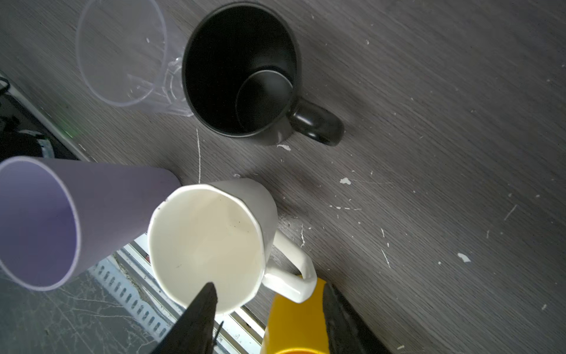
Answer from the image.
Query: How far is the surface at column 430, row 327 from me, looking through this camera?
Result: Roughly 0.211 metres.
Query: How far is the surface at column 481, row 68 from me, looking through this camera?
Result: Roughly 0.181 metres.
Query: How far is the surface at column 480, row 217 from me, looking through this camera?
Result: Roughly 0.193 metres.
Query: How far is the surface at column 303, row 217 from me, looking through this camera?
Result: Roughly 0.226 metres.
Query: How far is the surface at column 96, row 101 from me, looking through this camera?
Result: Roughly 0.261 metres.
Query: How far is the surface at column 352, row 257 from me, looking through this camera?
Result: Roughly 0.220 metres.
